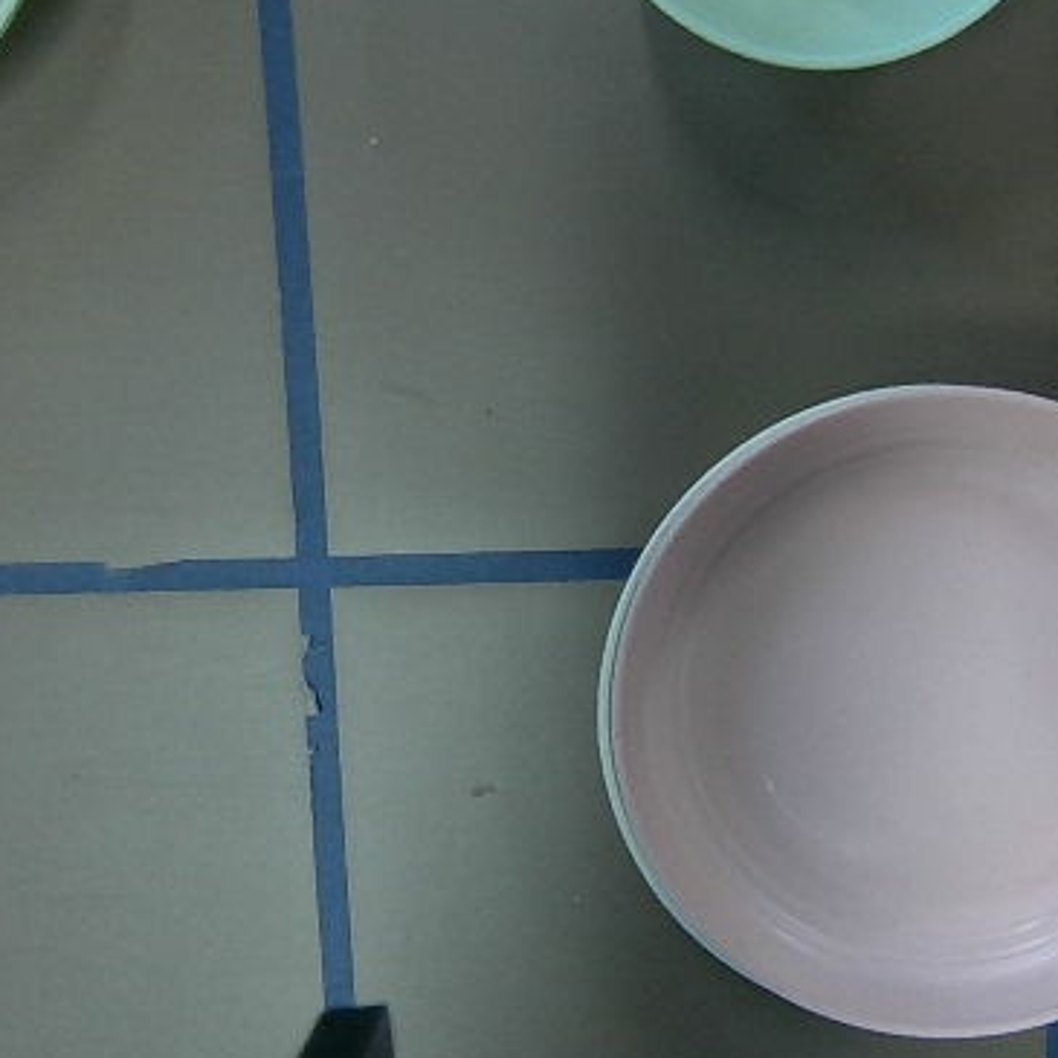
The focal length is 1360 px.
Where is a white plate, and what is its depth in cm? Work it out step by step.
Pixel: (946, 679)
Edges: (944, 386), (944, 1036)
Span in pixels = 1036 - 386 = 650 px
Physical span ≈ 20.8 cm
Depth = focal length * physical span / span in pixels = 1360 * 20.8 / 650 = 43.5 cm
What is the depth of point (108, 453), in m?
0.426
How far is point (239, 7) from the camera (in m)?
0.404
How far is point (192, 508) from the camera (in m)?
0.430
